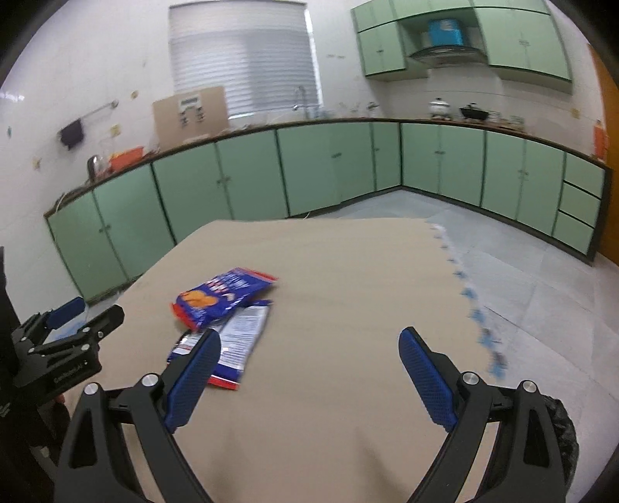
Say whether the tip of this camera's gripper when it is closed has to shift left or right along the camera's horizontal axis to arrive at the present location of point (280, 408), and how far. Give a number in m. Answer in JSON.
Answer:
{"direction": "left", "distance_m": 0.025}

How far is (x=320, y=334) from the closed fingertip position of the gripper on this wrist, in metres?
0.111

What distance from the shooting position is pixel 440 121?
163.4 centimetres

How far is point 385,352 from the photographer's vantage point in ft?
0.662

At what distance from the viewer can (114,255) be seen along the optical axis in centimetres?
119.5

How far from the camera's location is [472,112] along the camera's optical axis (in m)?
1.438

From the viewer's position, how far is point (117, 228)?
115.4 cm

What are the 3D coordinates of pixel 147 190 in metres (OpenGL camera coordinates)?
(-1.021, 0.462, -1.188)

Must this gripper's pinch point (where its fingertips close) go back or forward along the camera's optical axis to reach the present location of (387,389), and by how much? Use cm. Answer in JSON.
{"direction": "forward", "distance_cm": 4.0}

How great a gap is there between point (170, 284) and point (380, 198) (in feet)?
7.072

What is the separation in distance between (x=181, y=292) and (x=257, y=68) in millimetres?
2257

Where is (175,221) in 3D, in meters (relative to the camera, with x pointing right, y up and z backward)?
(-0.886, 0.275, -1.376)

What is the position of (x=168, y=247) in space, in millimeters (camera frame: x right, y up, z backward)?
(-966, 110, -1416)

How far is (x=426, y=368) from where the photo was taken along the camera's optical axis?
7.6cm

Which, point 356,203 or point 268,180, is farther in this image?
point 356,203

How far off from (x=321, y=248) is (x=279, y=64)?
2.314m

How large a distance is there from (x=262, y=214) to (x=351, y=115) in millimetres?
1627

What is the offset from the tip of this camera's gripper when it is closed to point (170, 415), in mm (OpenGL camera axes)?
(-45, -11, 76)

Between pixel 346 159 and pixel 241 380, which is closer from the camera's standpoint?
pixel 241 380

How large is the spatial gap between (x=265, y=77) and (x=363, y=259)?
2.243 meters

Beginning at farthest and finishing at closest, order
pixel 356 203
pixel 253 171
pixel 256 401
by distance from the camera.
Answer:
pixel 356 203
pixel 253 171
pixel 256 401

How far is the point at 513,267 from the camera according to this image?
1009 mm

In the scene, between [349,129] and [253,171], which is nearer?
[253,171]

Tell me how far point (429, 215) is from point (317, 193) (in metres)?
0.933

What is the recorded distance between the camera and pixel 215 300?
0.269m

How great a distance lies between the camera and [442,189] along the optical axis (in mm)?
1943

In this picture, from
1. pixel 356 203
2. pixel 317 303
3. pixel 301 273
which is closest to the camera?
pixel 317 303
